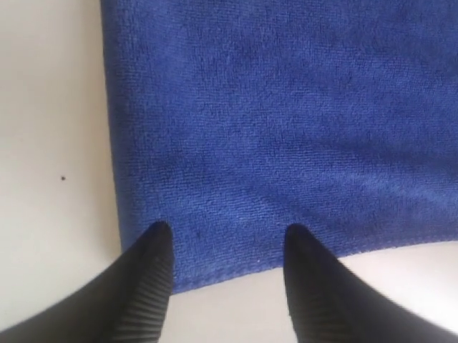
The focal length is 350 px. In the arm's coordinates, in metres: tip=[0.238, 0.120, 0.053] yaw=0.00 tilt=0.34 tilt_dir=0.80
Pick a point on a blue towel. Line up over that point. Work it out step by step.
Blue towel: pixel (265, 116)
Where the gripper would land: (206, 219)
Offset right in the image: about 0.028 m
Offset up in the image: about 0.046 m
Image right, in the arm's axes = (cos(yaw), sin(yaw)) = (cos(0.00), sin(0.00)) = (1.000, 0.000)
Image up, in the arm's axes = (-sin(yaw), cos(yaw)) = (0.000, 1.000)
Move = offset right * image right + offset up * image up = 0.028 * (1.000, 0.000) + 0.046 * (0.000, 1.000) = (0.028, 0.046) m
New position = tip + move = (0.238, 0.120) + (0.028, 0.046) = (0.266, 0.166) m
Distance to move = sqrt(0.028^2 + 0.046^2) = 0.054 m
Lined up before moving (within 0.02 m)? 0.054 >= 0.02, so no
